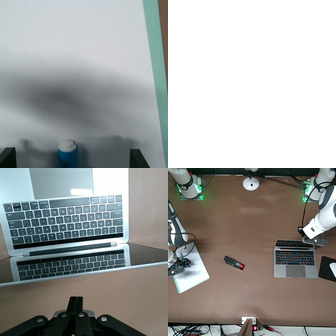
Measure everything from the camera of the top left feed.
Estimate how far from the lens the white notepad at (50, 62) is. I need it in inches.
6.7 inches
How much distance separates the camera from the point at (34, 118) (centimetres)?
17.3 centimetres
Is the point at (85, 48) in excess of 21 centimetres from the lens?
no
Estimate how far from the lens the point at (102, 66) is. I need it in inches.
6.7 inches
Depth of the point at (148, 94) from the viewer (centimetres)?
17.4 centimetres
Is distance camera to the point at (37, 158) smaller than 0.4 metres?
yes
